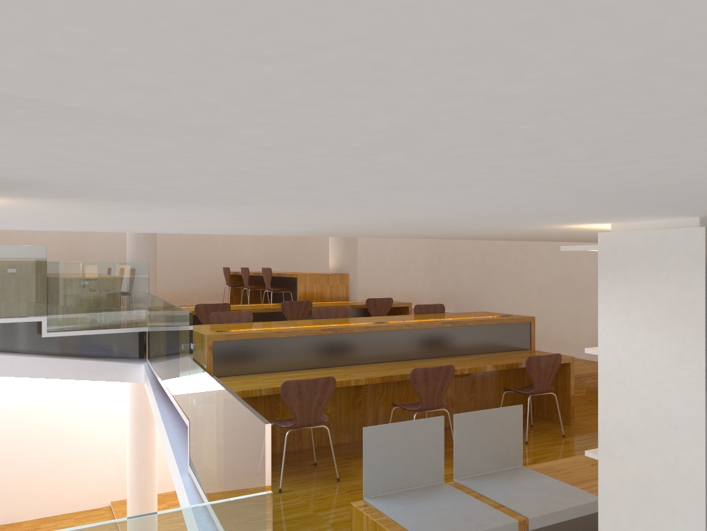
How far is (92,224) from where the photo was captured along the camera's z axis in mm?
1906

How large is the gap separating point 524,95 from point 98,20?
294 millimetres

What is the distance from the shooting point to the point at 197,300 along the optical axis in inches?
441

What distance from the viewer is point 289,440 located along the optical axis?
185 inches

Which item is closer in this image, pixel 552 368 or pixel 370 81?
pixel 370 81

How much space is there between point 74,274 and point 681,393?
6.53 metres

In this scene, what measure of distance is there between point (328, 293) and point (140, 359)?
8.33 ft

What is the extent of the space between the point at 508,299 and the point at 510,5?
826cm

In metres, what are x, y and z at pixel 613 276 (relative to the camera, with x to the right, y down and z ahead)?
(0.79, 0.03, 1.88)

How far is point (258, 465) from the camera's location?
2648 millimetres

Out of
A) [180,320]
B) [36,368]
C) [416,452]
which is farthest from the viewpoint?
[36,368]

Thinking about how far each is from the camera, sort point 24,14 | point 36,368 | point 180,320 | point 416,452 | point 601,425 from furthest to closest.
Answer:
point 36,368, point 180,320, point 416,452, point 601,425, point 24,14

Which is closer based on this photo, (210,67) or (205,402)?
(210,67)

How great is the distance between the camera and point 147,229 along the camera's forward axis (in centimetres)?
217

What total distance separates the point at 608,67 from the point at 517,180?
538 millimetres

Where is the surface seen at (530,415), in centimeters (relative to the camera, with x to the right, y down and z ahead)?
(154, 130, 536)

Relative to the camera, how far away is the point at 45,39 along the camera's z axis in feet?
1.12

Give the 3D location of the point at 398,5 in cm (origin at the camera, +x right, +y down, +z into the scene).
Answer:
(2, -13, 30)

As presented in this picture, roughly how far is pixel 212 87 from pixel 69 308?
279 inches

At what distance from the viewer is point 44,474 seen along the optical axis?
10.0 m

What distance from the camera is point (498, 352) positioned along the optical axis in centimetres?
572

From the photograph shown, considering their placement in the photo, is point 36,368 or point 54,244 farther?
point 54,244

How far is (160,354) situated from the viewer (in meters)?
6.01
